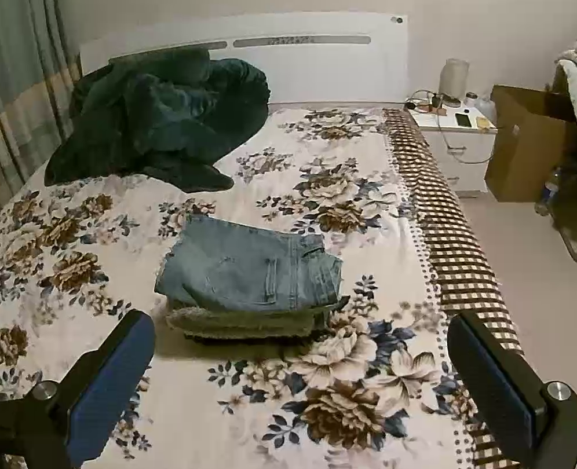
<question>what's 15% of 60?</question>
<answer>It's 9</answer>
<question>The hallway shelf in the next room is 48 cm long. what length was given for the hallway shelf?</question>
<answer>The hallway shelf is 48 cm long.</answer>
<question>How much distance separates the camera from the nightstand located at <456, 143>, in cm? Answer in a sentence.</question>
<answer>The camera is 169 cm from the nightstand located at <456, 143>.</answer>
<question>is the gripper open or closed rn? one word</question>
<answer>Open</answer>
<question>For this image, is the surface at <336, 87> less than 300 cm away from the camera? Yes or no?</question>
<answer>yes</answer>
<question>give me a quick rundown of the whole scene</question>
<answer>A bed with a floral sheet has a folded stack of clothing, denim on top, lying in the middle and a dark green blanket bunched up near the white headboard. To the right are a small white bedside cabinet with items on it and a cardboard box, with a curtain on the left. Two dark gripper fingers show at the lower edges.</answer>
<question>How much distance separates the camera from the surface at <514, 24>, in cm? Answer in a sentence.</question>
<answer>That's 148 cm.</answer>
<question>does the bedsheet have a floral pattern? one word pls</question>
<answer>Yes</answer>
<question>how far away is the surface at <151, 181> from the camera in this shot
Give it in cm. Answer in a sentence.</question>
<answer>The depth is 125 cm.</answer>
